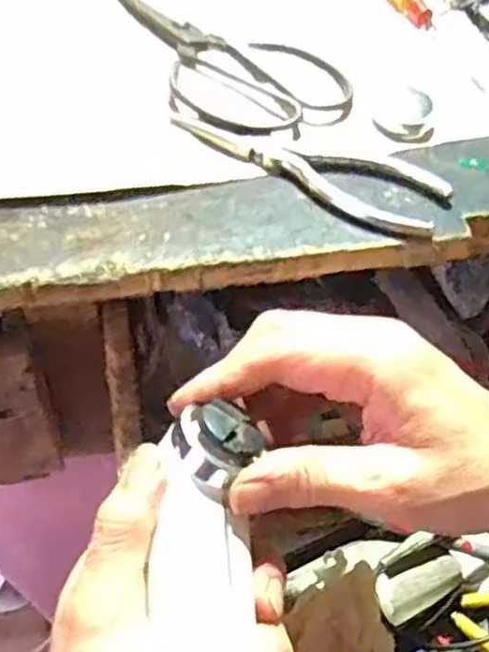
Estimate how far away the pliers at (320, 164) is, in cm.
38.9
